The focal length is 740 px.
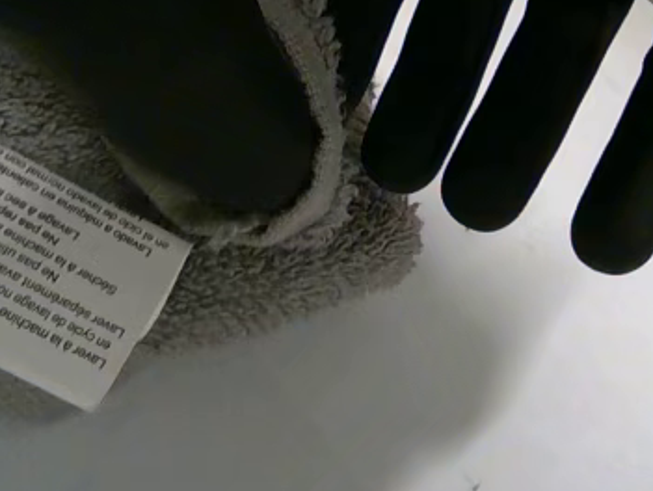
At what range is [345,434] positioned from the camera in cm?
14.6

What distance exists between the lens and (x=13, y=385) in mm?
125

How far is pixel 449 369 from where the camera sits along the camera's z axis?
17.1 cm

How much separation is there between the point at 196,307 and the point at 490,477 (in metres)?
0.07

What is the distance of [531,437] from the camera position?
16.7 cm

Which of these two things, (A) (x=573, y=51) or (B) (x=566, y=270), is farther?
(B) (x=566, y=270)

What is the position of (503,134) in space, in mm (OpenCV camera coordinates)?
(31, -20, 128)

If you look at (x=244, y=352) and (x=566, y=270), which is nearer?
(x=244, y=352)

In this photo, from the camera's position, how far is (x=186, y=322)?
145 millimetres

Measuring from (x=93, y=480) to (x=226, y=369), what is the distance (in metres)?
0.03

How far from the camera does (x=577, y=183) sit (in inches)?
10.55

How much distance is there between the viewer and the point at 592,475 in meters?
0.17

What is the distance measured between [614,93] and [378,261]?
0.23 m

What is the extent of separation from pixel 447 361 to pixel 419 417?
20 millimetres

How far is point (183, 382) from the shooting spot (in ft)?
0.45

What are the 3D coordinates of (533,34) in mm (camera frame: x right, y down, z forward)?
(37, -37, 127)

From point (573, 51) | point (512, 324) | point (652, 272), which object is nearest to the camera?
point (573, 51)

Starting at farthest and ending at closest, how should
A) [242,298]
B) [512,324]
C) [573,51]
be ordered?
[512,324]
[242,298]
[573,51]

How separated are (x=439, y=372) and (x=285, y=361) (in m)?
0.04

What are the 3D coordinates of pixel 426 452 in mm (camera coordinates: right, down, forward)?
(21, 43, 151)

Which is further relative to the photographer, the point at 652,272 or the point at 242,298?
the point at 652,272

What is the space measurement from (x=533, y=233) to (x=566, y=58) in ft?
0.36

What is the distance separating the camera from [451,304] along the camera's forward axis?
0.615ft
